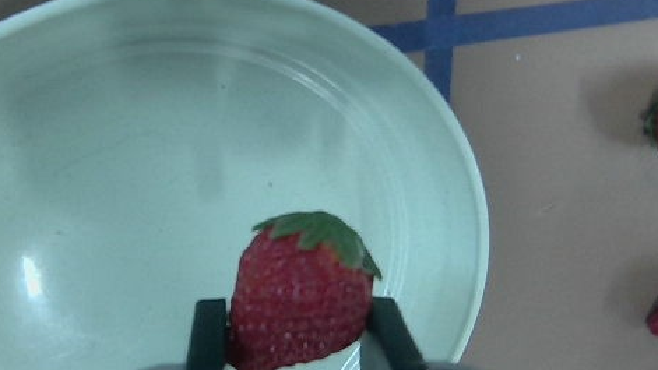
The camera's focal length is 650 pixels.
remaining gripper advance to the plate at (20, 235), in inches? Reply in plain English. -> 1.2 inches in the pointing direction.
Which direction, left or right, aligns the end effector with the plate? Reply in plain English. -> Confirmed: left.
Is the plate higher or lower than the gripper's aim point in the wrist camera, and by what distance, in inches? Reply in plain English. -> Moving 0.6 inches up aligns it.
